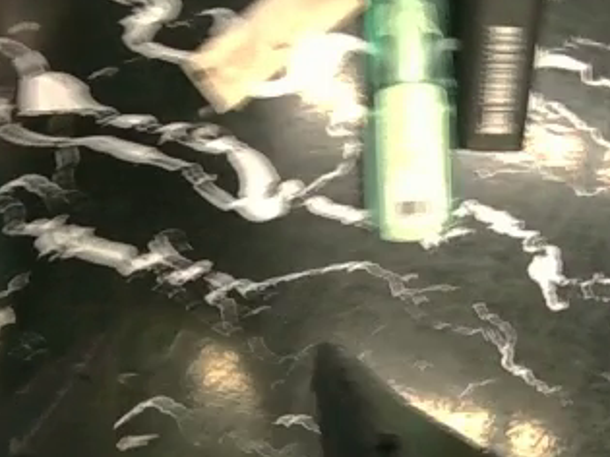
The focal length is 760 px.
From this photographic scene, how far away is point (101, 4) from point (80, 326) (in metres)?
0.108

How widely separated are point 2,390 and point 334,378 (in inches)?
6.75

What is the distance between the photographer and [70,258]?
25.2 centimetres

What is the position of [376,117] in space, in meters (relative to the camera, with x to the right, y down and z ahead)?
(0.022, -0.035, 0.245)

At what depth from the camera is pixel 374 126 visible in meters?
0.248

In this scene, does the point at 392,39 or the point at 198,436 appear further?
the point at 198,436

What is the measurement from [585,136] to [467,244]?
5.2 cm

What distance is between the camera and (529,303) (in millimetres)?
268

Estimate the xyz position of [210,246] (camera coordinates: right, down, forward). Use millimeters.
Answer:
(-33, 6, 256)

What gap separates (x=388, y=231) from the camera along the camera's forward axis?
0.248 m

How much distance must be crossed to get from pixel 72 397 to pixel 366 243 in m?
0.165

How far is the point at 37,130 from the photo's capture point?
0.245 m

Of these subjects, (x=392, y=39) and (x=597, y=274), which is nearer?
(x=392, y=39)

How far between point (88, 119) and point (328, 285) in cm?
9.8

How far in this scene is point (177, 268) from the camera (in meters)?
0.256

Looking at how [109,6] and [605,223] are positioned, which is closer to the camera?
[109,6]

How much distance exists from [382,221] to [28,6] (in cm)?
13.4

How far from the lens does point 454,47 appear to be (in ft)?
0.811

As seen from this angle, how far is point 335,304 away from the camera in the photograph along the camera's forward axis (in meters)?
0.262

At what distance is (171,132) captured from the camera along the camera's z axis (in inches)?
9.79

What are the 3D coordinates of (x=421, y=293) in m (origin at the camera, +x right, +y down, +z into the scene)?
(0.039, 0.022, 0.264)
